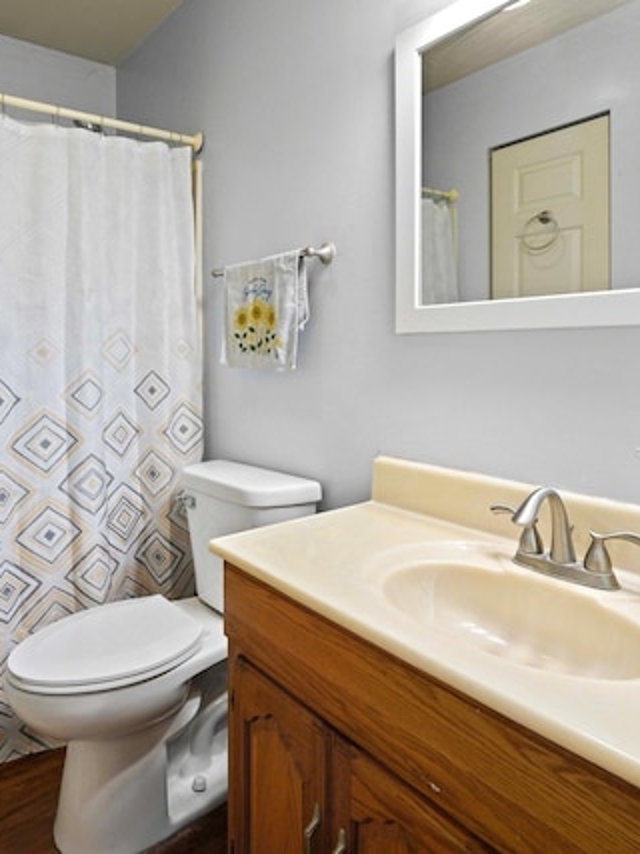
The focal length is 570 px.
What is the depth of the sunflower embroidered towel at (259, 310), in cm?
155.3
